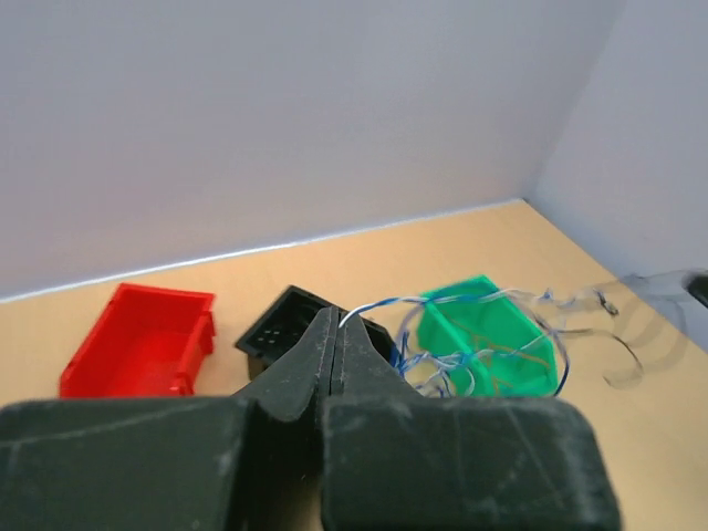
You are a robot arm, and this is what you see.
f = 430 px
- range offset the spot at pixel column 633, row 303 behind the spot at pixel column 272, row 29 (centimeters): 23.3
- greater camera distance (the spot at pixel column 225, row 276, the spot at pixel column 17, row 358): spot at pixel column 225, row 276
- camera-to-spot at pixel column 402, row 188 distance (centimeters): 78.6
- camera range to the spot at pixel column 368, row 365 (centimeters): 9.4
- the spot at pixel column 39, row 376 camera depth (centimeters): 51.3
